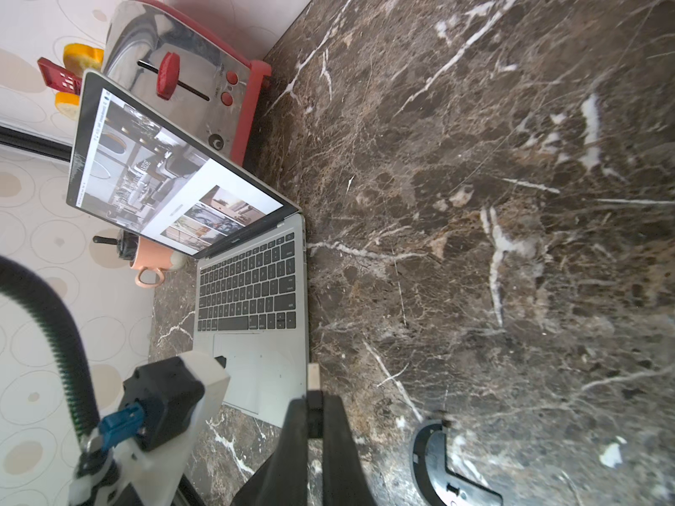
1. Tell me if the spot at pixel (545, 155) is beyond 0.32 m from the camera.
no
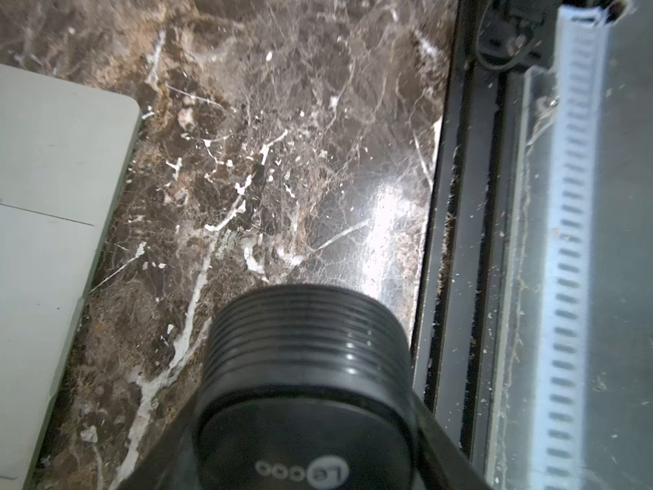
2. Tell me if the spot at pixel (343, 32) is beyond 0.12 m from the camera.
yes
